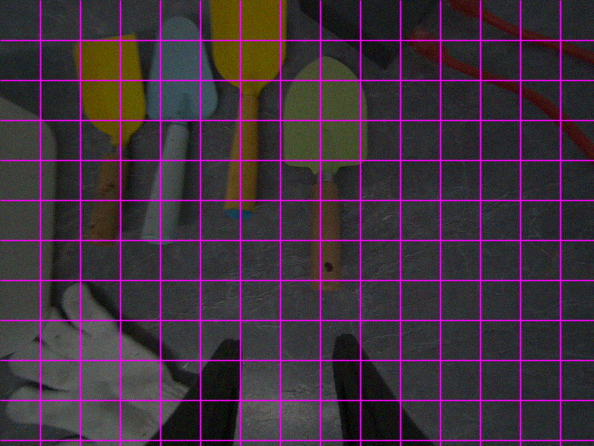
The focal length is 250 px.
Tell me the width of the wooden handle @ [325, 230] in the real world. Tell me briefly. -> About 2.2 centimetres, judging by the image.
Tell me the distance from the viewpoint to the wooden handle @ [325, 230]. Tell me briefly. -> 19.6 centimetres, roughly.
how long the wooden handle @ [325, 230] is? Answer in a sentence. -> It's about 8.1 centimetres long.
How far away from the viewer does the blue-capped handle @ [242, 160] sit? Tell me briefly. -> Approximately 21.1 centimetres.
